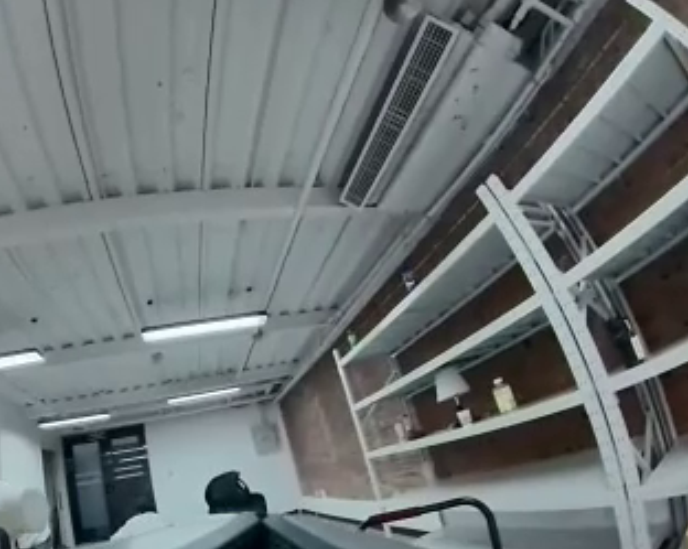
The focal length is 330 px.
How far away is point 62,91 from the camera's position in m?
1.162

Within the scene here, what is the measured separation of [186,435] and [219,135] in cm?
509.1

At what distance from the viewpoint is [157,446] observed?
14.744 ft

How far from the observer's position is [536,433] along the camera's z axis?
1888 mm

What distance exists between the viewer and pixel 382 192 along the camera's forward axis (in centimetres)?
233.4

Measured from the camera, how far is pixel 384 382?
3.333 m

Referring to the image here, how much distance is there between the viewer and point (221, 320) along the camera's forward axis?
2709 millimetres

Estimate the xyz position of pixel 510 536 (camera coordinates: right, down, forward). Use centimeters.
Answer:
(114.9, 155.4, 165.0)

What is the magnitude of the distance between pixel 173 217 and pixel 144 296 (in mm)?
1200

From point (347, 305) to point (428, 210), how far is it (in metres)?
1.644

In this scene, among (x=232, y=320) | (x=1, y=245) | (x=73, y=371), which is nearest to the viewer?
(x=1, y=245)

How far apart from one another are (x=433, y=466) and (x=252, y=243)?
2498 millimetres

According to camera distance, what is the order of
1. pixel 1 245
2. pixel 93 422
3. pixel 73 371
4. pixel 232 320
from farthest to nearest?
1. pixel 93 422
2. pixel 73 371
3. pixel 232 320
4. pixel 1 245

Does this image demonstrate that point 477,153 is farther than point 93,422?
No

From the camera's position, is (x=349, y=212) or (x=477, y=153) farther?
(x=349, y=212)

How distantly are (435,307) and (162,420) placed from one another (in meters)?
4.996

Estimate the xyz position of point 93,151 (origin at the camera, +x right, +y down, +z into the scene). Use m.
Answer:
(-1.287, -0.739, 1.474)

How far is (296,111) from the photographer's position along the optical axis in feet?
6.121

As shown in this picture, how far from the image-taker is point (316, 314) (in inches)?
163.58

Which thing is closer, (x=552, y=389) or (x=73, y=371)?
(x=552, y=389)

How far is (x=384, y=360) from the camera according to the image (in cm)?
328.5

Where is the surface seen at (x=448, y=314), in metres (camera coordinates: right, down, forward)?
(0.797, 0.282, 2.540)

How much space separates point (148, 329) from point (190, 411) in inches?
132.51
